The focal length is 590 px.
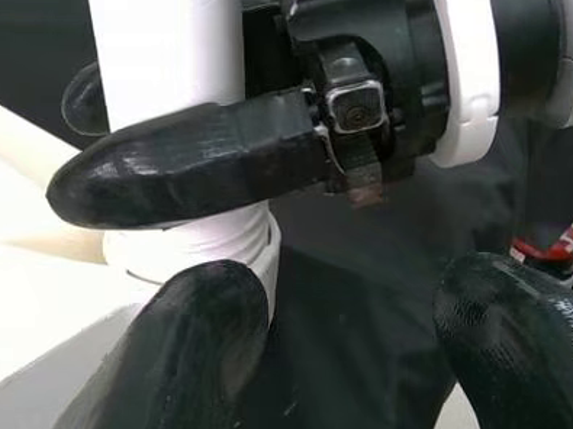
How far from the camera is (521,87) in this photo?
14.9cm

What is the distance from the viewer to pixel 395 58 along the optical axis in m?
0.133

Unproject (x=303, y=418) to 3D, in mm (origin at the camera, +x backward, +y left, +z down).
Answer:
(-181, -6, 63)

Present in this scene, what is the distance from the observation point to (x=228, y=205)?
13.6cm

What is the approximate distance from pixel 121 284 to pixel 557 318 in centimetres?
12.8

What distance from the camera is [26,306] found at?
6.45 inches

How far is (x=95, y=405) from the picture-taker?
0.063m

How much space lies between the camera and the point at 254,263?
7.03 inches

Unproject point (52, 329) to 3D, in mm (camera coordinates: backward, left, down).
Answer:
(-156, 61, 30)

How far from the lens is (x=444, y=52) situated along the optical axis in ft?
0.442

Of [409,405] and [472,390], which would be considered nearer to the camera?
[472,390]

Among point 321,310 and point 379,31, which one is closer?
point 379,31

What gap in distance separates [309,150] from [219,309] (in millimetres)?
58

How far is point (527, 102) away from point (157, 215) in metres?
0.098

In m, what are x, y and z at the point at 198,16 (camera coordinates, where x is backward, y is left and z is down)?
(-0.138, 0.020, -0.045)

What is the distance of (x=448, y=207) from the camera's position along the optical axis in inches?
10.59

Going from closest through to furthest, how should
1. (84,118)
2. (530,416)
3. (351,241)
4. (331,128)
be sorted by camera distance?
(530,416)
(331,128)
(84,118)
(351,241)

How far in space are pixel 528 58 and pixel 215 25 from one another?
76 millimetres

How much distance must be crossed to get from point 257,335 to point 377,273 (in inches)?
5.43

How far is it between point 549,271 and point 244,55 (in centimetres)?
107.2

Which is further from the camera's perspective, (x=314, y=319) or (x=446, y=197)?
(x=446, y=197)

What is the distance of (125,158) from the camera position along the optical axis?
0.133 meters

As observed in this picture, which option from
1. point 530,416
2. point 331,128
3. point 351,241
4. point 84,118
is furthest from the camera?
point 351,241
